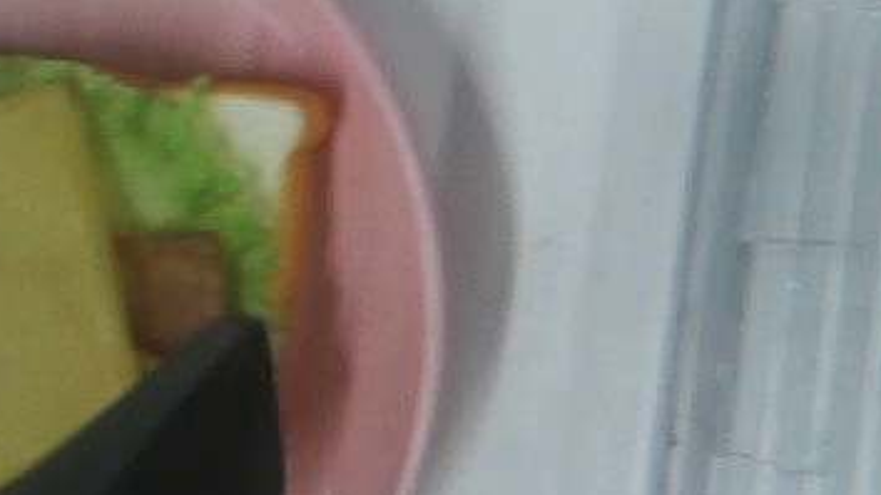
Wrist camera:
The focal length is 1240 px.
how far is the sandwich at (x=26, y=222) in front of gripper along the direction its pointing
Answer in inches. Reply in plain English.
5.4 in more.
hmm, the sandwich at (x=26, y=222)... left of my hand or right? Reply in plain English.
Going by the photo, left.
